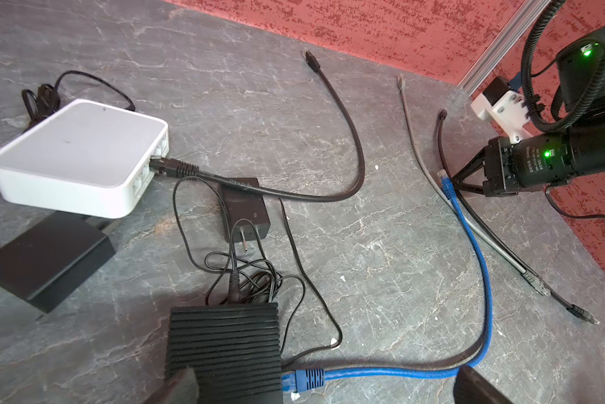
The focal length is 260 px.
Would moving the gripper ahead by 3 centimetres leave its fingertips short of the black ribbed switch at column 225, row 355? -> Yes.
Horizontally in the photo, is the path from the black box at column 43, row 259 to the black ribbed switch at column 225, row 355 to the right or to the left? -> Right.
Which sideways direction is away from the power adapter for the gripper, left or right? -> Right.
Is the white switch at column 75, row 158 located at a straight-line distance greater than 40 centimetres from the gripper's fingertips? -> No.
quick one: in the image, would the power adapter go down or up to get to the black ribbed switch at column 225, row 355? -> Down.
